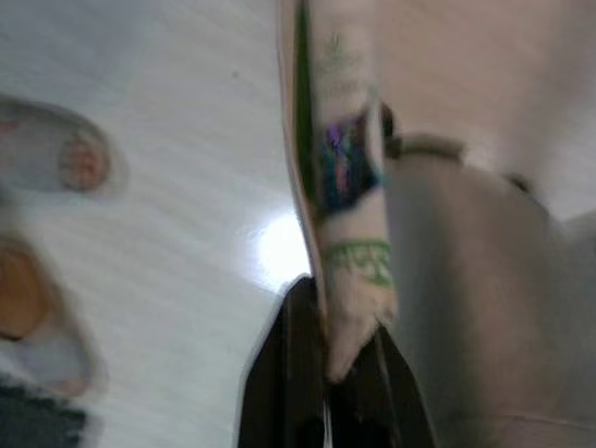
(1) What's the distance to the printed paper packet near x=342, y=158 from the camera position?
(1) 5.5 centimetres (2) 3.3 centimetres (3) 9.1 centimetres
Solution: 3
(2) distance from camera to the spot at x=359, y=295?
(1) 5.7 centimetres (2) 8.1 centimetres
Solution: 2
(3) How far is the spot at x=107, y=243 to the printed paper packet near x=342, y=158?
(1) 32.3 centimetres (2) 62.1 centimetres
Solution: 2
